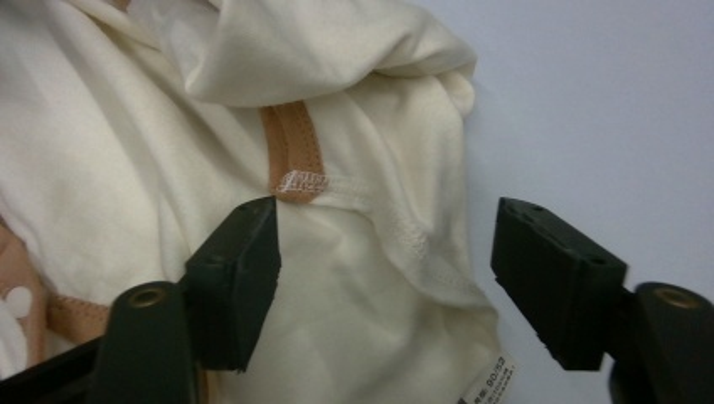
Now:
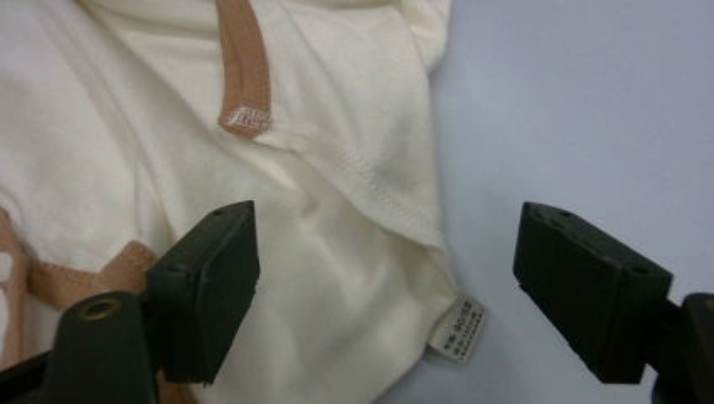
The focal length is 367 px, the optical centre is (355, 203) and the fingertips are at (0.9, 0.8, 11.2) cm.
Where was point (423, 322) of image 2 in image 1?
[456, 373]
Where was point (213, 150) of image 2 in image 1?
[238, 184]
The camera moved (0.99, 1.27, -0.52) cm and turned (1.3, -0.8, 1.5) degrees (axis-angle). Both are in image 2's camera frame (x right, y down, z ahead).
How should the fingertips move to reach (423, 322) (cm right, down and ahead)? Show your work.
Match in image 1: (456, 373)
Lens distortion: small
Without the rotation = (456, 373) rotated by (-1.3, 0.8, -1.5) degrees = (467, 381)
Shift in y = 381 − 322 = 59 px
Pixels from centre = 381 − 203 = 178 px
Depth = (focal length × move down − pixels from centre × move ahead) ÷ shift = (367 × 1.27 − 178 × (-0.52)) ÷ 59 = (466.09 − (-92.56)) ÷ 59 = 558.65 ÷ 59 = 9.5 cm
Right of the camera = (x − centre x) × depth ÷ focal length = (423 − 355) × 9.5 ÷ 367 = 1.8 cm
Down from the camera = (y − centre y) × depth ÷ focal length = (322 − 203) × 9.5 ÷ 367 = 3.1 cm
From the fingertips = (right, down, depth) − fingertips = (1.8, 3.1, 9.5) − (0.9, 0.8, 11.2) = (0.9, 2.3, -1.7) cm
Would the fingertips close on that exact spot? maybe
